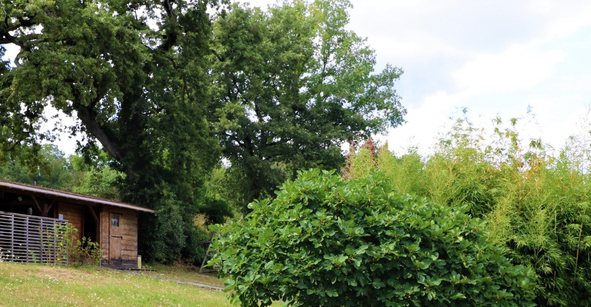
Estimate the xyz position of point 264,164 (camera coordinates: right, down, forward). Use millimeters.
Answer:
(-1695, 608, 36523)

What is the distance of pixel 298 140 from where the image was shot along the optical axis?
37.8m

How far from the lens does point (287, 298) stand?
455 inches

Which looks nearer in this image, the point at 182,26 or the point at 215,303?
the point at 215,303

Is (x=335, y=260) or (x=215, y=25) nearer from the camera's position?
(x=335, y=260)

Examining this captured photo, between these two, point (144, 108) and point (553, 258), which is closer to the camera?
point (553, 258)

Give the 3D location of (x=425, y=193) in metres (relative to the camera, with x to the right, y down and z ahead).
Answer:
(2.86, 0.90, 15.53)

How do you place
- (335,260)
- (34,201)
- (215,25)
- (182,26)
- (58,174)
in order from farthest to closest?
(58,174) → (215,25) → (182,26) → (34,201) → (335,260)

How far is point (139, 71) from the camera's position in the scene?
26.3 m

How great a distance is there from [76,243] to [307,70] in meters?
22.3

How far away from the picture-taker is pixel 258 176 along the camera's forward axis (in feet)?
122

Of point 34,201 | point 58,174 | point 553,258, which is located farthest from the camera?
point 58,174

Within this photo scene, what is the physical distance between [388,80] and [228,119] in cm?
1356

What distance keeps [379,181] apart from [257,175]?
81.9 ft

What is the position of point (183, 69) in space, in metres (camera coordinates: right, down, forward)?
(-4.75, -3.53, 28.32)

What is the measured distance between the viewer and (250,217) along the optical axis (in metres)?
12.8

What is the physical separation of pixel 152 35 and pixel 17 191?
323 inches

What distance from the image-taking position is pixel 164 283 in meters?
21.5

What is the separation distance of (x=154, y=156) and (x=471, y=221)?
822 inches

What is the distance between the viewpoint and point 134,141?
3027 centimetres

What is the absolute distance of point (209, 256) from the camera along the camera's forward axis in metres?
35.1

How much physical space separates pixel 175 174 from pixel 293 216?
2115 cm

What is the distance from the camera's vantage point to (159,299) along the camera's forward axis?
670 inches
